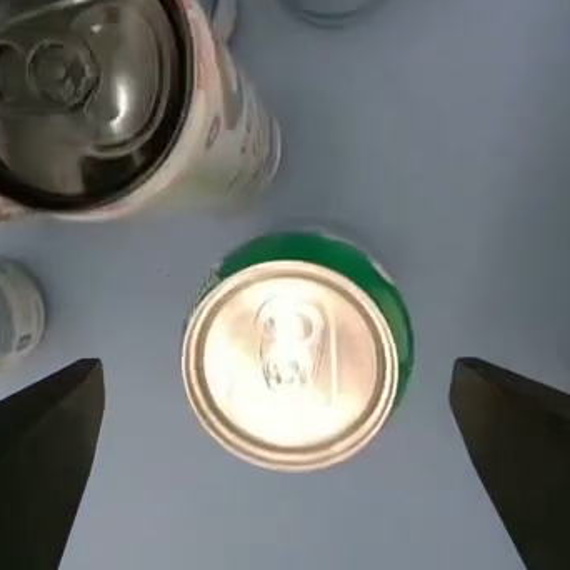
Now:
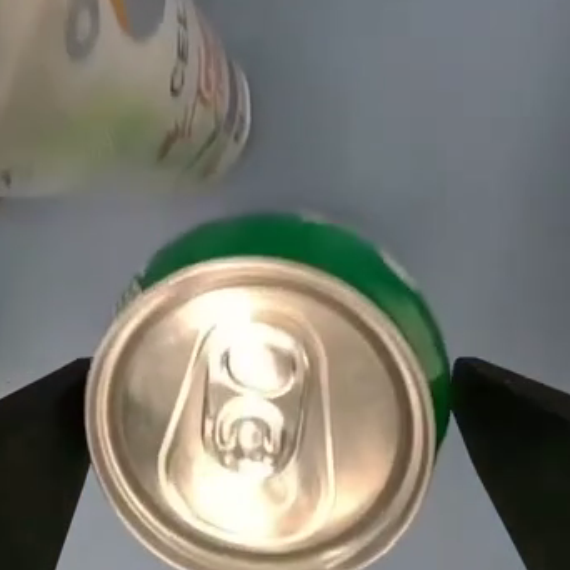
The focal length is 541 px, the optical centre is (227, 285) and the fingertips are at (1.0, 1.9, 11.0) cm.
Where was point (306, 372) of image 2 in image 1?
[322, 331]
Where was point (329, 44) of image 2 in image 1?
[345, 100]
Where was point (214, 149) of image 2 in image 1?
[256, 180]
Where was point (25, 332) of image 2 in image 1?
[89, 318]
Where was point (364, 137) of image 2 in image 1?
[369, 172]
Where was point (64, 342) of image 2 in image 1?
[122, 328]
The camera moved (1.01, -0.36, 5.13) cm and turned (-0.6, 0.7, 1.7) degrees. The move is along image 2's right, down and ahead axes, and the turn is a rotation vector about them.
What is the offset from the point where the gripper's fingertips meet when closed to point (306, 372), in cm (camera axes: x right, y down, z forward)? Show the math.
Same point in image 1: (322, 331)
Lens distortion: small
Without the rotation = (322, 331) rotated by (0.6, -0.7, -1.7) degrees = (316, 322)
Shift in y = 322 − 372 = -50 px
Pixels from centre = 322 − 285 = 37 px
Depth = (focal length × move down − pixels from centre × move ahead) ÷ shift = (541 × (-0.36) − 37 × 5.13) ÷ (-50) = (-194.76 − 189.81) ÷ (-50) = -384.57 ÷ (-50) = 7.7 cm
Right of the camera = (x − centre x) × depth ÷ focal length = (306 − 227) × 7.7 ÷ 541 = 1.1 cm
Down from the camera = (y − centre y) × depth ÷ focal length = (372 − 285) × 7.7 ÷ 541 = 1.2 cm
Offset = (right, down, depth) − fingertips = (1.1, 1.2, 7.7) − (1.0, 1.9, 11.0) = (0.1, -0.7, -3.3) cm
Between the fingers? maybe
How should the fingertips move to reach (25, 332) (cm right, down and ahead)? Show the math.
Same point in image 1: (89, 318)
Lens distortion: small
Without the rotation = (89, 318) rotated by (0.6, -0.7, -1.7) degrees = (83, 317)
Shift in x = 83 − 25 = 58 px
Pixels from centre = 83 − 227 = -144 px
Depth = (focal length × move right − pixels from centre × move ahead) ÷ shift = (541 × 1.01 − (-144) × 5.13) ÷ 58 = (546.41 − (-738.72)) ÷ 58 = 1285.13 ÷ 58 = 22.2 cm
Right of the camera = (x − centre x) × depth ÷ focal length = (25 − 227) × 22.2 ÷ 541 = -8.3 cm
Down from the camera = (y − centre y) × depth ÷ focal length = (332 − 285) × 22.2 ÷ 541 = 1.9 cm
Offset = (right, down, depth) − fingertips = (-8.3, 1.9, 22.2) − (1.0, 1.9, 11.0) = (-9.3, 0.0, 11.2) cm
Between the fingers? no
